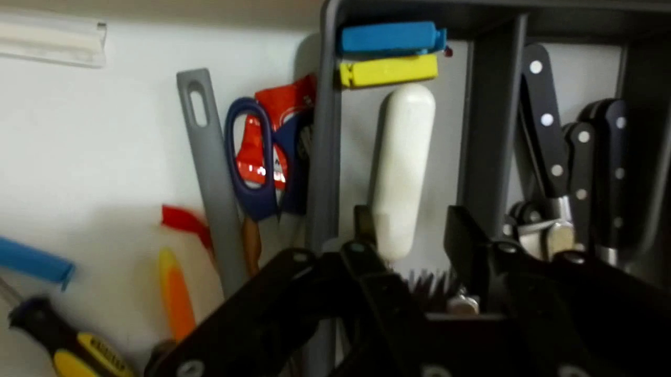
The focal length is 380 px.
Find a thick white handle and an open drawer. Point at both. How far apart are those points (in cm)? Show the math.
Thick white handle: pixel (405, 157), depth: about 24.0 cm
Open drawer: pixel (115, 146), depth: about 24.8 cm
Difference across the image: about 18.6 cm
Depth difference = 24.8 - 24.0 = 0.8 cm
Distance = sqrt(difference across the image^2 + depth difference^2) = sqrt(18.6^2 + 0.8^2) = 18.6 cm
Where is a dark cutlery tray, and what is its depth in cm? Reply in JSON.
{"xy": [322, 173], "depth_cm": 21.6}
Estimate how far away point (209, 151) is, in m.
0.239
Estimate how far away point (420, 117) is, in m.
0.234
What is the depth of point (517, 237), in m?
0.262
